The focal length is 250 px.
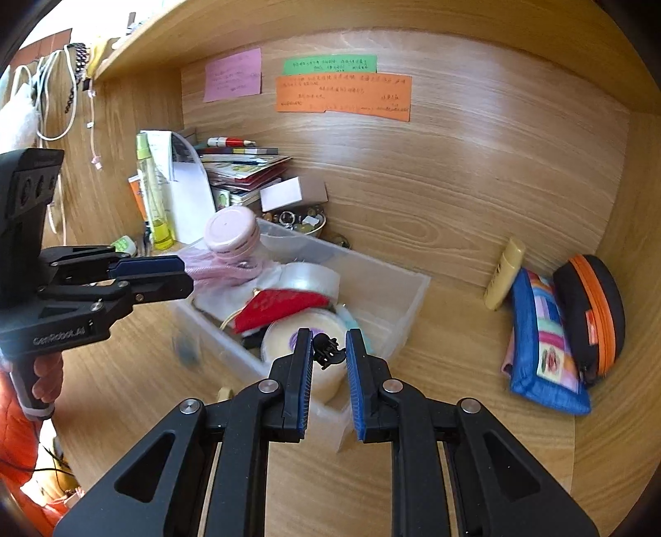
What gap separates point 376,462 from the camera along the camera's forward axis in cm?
16.5

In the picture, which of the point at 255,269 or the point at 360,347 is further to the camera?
the point at 255,269

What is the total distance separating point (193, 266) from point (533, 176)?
40.5cm

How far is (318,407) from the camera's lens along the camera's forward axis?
0.136 meters

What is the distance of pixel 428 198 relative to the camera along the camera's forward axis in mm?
318

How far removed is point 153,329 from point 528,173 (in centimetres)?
51.2

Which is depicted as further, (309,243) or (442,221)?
(442,221)

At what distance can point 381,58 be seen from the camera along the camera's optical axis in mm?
233

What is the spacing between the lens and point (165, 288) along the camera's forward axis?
13.7cm

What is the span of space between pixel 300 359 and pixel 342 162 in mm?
323

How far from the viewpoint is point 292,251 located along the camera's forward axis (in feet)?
1.063

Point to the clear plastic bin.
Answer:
(413,298)

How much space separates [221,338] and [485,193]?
1.109 feet

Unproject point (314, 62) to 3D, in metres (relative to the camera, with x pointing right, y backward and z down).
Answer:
(-0.017, -0.270, -0.302)

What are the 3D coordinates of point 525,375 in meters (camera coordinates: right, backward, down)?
(0.180, -0.166, 0.091)

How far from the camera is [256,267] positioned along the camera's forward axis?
0.904ft

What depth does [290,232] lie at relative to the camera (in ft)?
0.996

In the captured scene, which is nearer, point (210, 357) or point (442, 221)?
point (210, 357)
